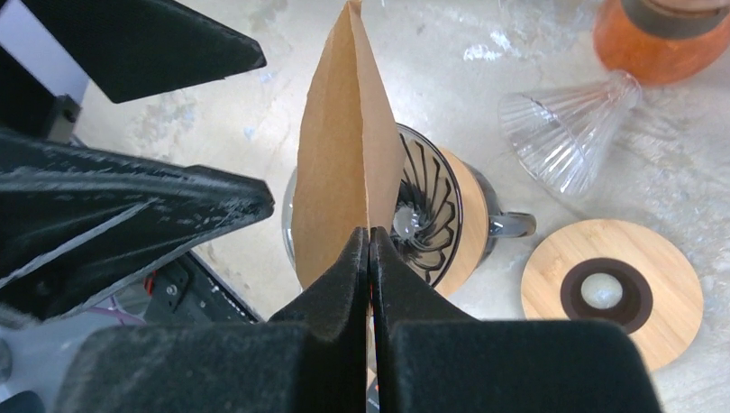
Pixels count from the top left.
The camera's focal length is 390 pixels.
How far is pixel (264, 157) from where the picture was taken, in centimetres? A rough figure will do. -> Around 47 cm.
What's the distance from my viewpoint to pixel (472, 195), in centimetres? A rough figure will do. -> Close to 26 cm.
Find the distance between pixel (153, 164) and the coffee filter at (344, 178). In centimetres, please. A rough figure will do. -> My estimate is 6 cm.
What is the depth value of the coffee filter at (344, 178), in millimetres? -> It's about 139 mm away.
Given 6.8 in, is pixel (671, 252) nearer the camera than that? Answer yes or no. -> no
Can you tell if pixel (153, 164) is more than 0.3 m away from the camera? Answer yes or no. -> no
